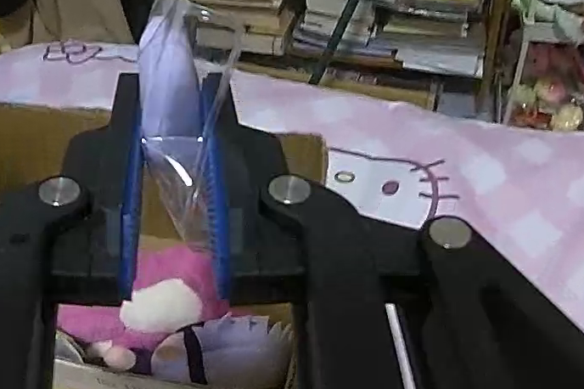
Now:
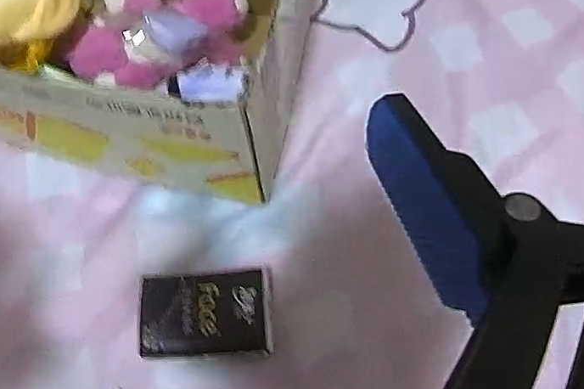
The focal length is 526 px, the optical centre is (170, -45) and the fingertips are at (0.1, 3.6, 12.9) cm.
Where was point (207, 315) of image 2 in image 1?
out of view
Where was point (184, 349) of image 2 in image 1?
out of view
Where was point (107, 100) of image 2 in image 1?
[124, 383]
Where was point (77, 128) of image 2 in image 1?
out of view
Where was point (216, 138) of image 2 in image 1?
out of view
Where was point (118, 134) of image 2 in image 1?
out of view
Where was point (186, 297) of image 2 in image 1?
out of view
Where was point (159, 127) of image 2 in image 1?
out of view
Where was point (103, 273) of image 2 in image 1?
out of view
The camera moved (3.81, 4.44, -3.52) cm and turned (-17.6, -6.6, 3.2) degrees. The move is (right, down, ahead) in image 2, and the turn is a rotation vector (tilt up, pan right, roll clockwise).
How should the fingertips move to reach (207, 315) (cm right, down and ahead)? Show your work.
Match in image 1: out of view, so can't triangulate
Depth ≈ 20.9 cm
Right of the camera ≈ 1.8 cm
Down from the camera ≈ 17.3 cm
Offset = (right, down, depth) − fingertips = (1.8, 17.3, 20.9) − (0.1, 3.6, 12.9) = (1.7, 13.7, 8.0) cm
Would the fingertips close on that exact spot? no
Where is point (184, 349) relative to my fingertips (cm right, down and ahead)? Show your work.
Match in image 1: out of view, so can't triangulate
Depth ≈ 19.9 cm
Right of the camera ≈ 0.7 cm
Down from the camera ≈ 18.8 cm
Offset = (right, down, depth) − fingertips = (0.7, 18.8, 19.9) − (0.1, 3.6, 12.9) = (0.6, 15.2, 7.0) cm
Would the fingertips close on that exact spot? no
